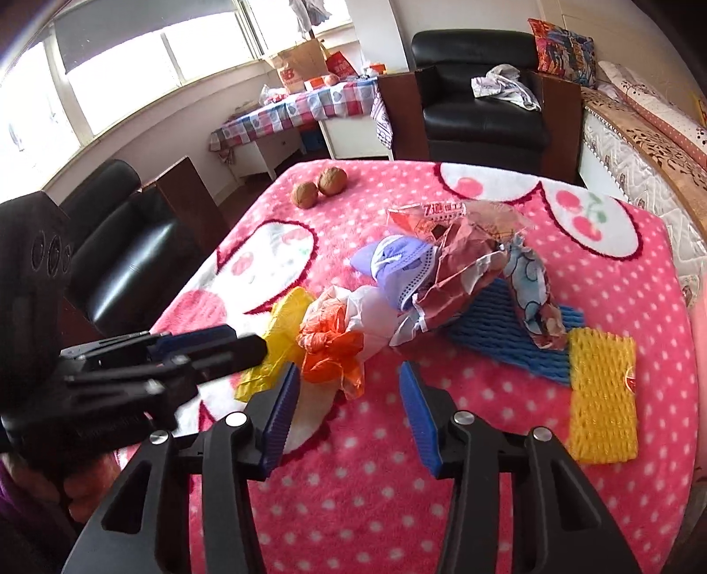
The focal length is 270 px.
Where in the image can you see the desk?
(508, 394)

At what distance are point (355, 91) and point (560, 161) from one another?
1.010 m

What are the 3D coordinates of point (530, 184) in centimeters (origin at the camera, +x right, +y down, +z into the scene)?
(19.2, -12.3, 22.5)

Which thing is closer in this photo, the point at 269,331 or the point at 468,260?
the point at 468,260

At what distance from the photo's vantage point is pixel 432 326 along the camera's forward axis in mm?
121

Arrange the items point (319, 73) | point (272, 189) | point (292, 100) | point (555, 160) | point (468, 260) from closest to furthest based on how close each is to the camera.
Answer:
point (468, 260) → point (272, 189) → point (555, 160) → point (292, 100) → point (319, 73)

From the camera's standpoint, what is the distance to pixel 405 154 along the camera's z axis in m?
1.196

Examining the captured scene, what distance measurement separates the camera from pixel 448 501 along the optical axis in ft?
0.343

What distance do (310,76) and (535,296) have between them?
74.23 inches

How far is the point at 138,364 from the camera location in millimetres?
131

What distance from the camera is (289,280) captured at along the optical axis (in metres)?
0.240

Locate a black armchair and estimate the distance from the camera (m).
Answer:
(482, 111), 0.868 m

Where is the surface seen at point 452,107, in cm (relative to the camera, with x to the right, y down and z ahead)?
(45.0, -85.3, 92.6)

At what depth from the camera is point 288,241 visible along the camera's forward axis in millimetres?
279

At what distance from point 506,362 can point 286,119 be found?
1.644m

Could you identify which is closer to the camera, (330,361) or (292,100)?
(330,361)

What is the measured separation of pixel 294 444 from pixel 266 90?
2.204 m

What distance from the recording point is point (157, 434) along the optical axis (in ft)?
0.205

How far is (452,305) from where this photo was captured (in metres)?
0.117

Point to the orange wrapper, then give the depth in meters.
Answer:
(332, 353), 0.143 meters
